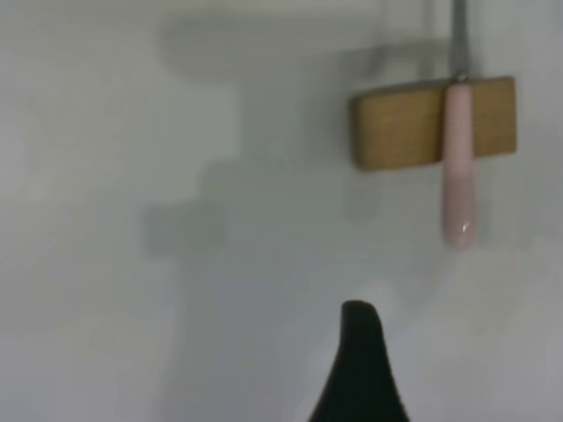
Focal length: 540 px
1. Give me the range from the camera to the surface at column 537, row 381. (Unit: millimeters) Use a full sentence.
The photo places the surface at column 537, row 381 at a depth of 282 mm.
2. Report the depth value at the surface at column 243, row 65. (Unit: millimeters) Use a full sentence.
In camera coordinates, the surface at column 243, row 65 has a depth of 255 mm.
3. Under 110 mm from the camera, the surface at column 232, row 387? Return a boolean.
false
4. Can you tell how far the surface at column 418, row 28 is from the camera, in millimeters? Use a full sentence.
Measured from the camera, the surface at column 418, row 28 is 251 mm away.
